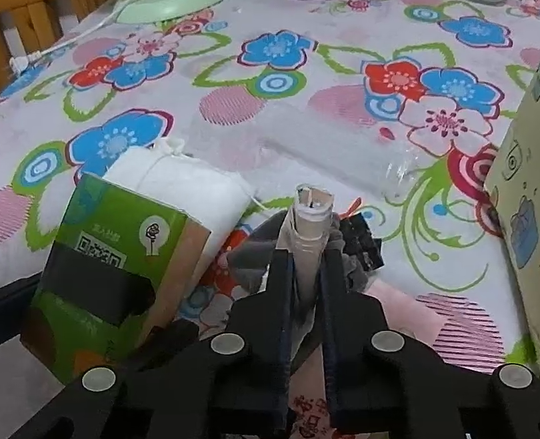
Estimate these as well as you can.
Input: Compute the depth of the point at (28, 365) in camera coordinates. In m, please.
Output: Along the camera's viewing axis, the point at (28, 365) is 0.179 m out.
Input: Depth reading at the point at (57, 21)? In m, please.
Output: The estimated depth of the point at (57, 21) from the camera is 0.645 m.
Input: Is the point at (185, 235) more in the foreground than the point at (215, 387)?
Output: No.
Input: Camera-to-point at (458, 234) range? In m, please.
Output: The point at (458, 234) appears at a camera distance of 0.205 m.
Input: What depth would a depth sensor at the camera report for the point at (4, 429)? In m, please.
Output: The depth of the point at (4, 429) is 0.154 m.
